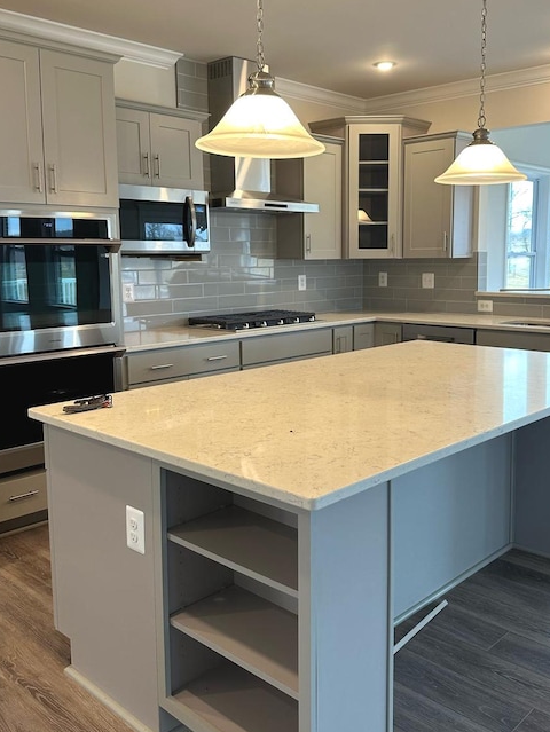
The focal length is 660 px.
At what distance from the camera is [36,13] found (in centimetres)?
343

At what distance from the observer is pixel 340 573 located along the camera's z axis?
142cm

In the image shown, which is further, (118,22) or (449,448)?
(118,22)

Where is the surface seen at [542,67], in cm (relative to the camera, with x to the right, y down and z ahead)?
(182, -203, 433)

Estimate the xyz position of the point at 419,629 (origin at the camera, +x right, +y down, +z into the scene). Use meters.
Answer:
(0.51, 0.93, 2.37)

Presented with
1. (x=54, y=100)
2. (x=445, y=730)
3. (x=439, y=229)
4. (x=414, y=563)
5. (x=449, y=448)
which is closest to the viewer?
(x=449, y=448)

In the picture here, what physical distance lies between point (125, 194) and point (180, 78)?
115 cm

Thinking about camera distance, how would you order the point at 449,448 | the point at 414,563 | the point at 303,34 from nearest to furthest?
the point at 449,448
the point at 414,563
the point at 303,34

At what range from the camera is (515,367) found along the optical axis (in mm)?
2632

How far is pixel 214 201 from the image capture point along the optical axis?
4.18 m

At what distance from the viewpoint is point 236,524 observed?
184 cm

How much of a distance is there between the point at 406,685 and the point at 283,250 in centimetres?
338

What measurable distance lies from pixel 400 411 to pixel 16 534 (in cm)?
227

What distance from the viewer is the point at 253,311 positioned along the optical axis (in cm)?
483

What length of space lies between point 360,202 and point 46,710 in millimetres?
3988

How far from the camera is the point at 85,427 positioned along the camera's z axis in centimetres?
185

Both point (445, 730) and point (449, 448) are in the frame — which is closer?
point (449, 448)

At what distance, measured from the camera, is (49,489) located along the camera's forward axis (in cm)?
213

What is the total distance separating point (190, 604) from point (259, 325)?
249 centimetres

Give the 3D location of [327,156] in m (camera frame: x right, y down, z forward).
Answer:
(0.38, -1.54, 4.78)

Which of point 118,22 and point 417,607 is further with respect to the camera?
point 118,22

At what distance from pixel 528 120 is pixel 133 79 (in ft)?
8.76

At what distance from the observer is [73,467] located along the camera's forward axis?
2.02 m
